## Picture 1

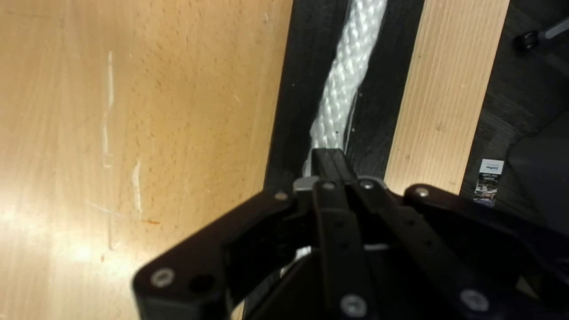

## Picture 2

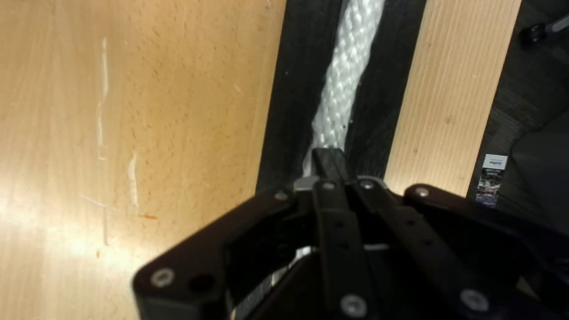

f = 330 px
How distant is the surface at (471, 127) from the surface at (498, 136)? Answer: Roughly 1140 millimeters.
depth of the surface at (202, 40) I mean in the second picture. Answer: Roughly 210 millimeters.
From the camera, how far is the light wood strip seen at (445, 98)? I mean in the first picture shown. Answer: Roughly 241 millimeters.
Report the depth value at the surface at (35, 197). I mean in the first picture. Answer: Roughly 226 millimeters.
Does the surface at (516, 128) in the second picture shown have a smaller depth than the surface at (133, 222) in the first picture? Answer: No.
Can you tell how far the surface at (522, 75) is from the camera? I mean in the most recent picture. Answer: Roughly 1145 millimeters.
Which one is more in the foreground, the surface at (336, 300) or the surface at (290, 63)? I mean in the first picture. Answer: The surface at (336, 300).
